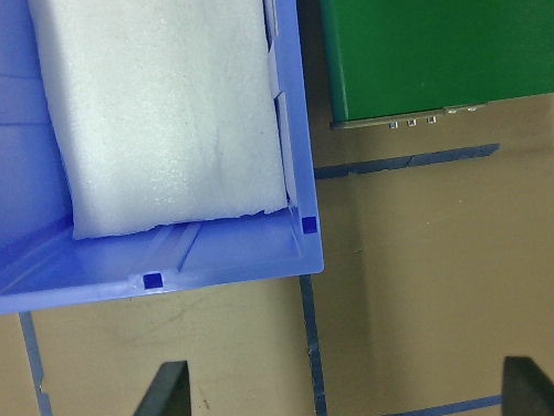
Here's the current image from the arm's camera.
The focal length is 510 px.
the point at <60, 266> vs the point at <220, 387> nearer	point at <60, 266>
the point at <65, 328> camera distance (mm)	454
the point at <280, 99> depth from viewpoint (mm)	325
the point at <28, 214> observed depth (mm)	350
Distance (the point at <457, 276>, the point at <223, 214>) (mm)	220
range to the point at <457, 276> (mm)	461
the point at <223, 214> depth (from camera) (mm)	405
